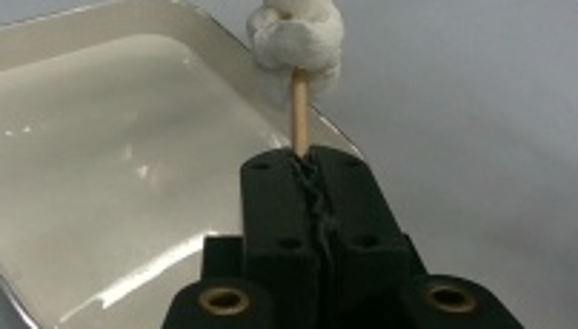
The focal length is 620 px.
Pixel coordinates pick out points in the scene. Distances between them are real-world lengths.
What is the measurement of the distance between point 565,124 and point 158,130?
0.240m

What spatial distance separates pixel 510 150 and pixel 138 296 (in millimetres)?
218

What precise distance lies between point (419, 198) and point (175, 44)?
13.7 centimetres

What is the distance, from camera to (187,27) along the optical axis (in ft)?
0.989

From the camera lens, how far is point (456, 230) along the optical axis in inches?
11.03

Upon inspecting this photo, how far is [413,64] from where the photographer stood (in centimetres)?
36.3

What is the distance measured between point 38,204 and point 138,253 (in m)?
0.040

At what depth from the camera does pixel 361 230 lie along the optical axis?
8.1cm

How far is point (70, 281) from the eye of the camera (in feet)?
0.655

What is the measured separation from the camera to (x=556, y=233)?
0.300 m

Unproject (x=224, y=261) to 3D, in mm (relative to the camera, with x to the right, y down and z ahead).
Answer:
(-9, 14, 87)

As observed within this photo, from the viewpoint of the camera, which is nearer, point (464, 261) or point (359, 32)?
point (464, 261)

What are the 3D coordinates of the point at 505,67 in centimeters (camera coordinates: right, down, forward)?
(13.2, -6.0, 39.5)

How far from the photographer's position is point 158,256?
218 millimetres

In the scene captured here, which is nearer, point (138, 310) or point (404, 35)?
point (138, 310)

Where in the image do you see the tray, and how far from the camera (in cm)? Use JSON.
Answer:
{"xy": [50, 138], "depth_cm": 23.8}

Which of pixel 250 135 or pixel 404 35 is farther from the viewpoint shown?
pixel 404 35

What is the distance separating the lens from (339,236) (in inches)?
3.16
